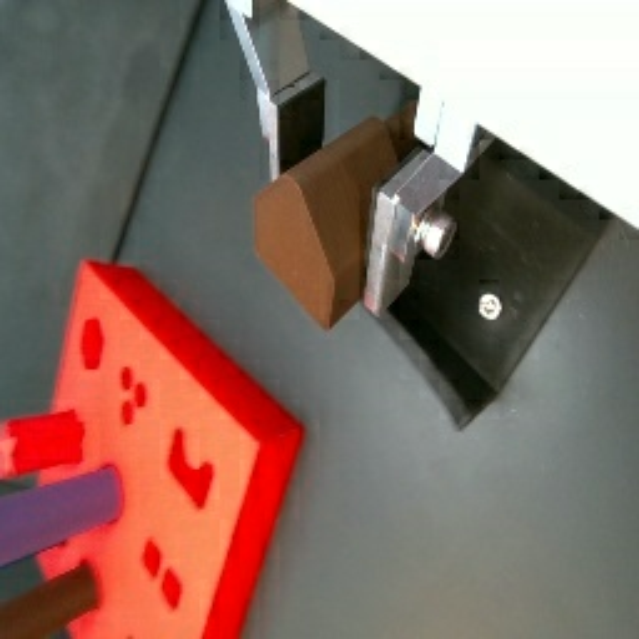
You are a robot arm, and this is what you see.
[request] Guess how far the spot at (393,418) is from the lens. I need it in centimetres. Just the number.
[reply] 23.7
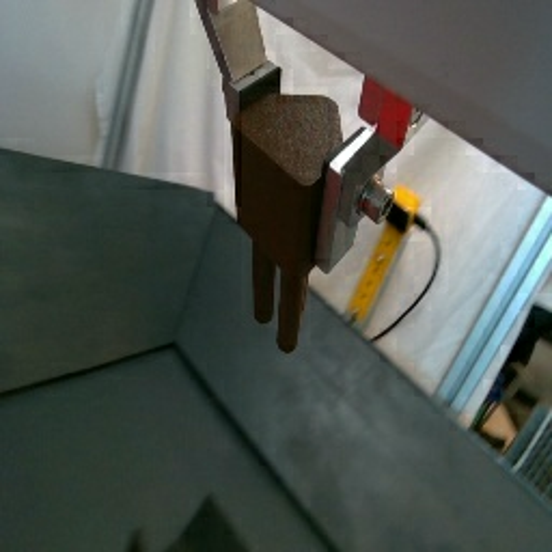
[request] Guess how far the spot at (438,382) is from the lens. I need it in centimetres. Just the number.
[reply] 55.0
